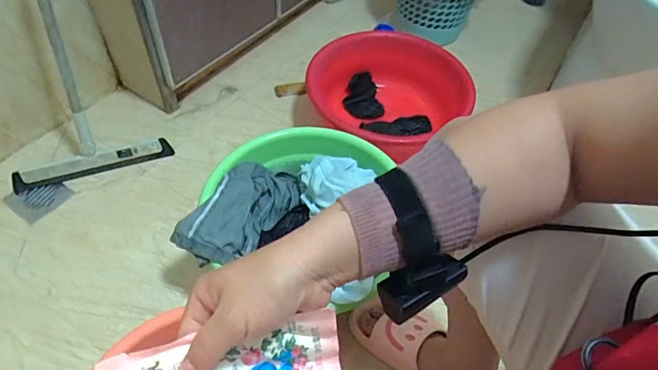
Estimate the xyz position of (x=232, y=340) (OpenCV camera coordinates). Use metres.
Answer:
(-0.062, 0.100, 0.275)

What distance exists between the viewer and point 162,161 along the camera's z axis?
0.916 metres

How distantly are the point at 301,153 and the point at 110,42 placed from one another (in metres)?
0.520

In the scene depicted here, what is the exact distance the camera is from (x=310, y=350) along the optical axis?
0.330 metres

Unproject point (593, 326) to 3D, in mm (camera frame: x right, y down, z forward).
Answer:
(232, 124, 376)

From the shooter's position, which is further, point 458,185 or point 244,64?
point 244,64

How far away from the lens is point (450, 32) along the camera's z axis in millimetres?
1177

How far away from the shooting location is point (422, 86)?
1012 mm

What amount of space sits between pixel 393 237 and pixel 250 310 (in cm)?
10.7

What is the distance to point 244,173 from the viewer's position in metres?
0.724

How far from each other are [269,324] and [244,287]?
0.029 meters

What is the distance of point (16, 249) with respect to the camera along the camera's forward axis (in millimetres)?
785

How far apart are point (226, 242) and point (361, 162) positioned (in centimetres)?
29.7

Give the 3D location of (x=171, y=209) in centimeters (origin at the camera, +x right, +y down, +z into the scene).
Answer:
(-31.6, 4.8, 86.2)

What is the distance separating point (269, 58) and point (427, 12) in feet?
1.411

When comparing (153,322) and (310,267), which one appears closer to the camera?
(310,267)

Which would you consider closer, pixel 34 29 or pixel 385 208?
pixel 385 208

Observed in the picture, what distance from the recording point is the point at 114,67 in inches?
40.03

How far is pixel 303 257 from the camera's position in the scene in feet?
0.929

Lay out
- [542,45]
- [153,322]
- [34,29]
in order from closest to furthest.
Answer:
[153,322] → [34,29] → [542,45]

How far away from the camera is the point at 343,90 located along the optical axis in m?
1.034

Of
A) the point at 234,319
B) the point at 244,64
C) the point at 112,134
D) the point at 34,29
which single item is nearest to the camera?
the point at 234,319

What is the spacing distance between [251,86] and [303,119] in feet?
0.518
